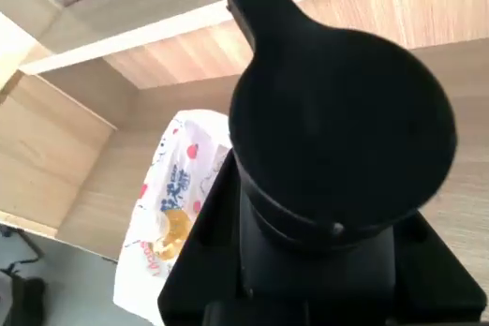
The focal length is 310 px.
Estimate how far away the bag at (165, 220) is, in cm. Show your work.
Real size: about 34.7 cm
Edges: (131, 312), (207, 110)
Apparent size = sqrt((207 - 131)^2 + (312 - 110)^2) = 216 px
Distance = focal length * real size / apparent size = 310 * 34.7 / 216 = 49.8 cm
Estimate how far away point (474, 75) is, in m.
0.442
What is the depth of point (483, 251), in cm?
35.0
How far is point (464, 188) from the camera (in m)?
0.392
